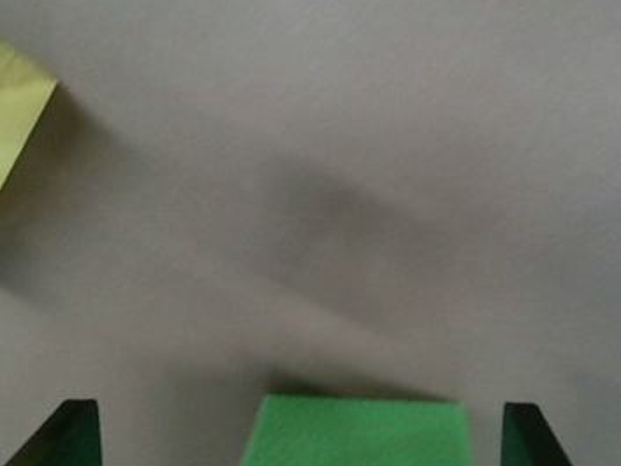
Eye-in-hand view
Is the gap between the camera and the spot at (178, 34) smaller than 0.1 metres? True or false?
false
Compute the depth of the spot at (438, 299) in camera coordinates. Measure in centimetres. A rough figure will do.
20
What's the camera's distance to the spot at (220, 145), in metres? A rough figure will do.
0.20
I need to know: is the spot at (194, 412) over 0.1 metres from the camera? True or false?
true
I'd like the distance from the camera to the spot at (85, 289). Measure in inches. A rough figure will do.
8
